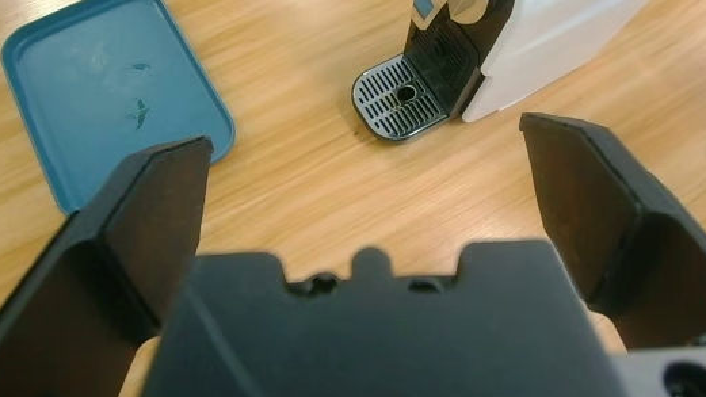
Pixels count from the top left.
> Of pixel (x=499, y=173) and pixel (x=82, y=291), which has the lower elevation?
pixel (x=499, y=173)
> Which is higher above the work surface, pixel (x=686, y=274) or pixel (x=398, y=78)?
pixel (x=686, y=274)
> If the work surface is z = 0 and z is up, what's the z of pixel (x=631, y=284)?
~29.9 cm
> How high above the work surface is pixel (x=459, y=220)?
~0.0 cm
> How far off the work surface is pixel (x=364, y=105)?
~2.4 cm
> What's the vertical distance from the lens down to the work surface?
~37.8 cm
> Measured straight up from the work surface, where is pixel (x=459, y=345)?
~32.8 cm
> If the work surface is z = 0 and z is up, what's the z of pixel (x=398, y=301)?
~32.4 cm
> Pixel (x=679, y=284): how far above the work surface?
~30.9 cm
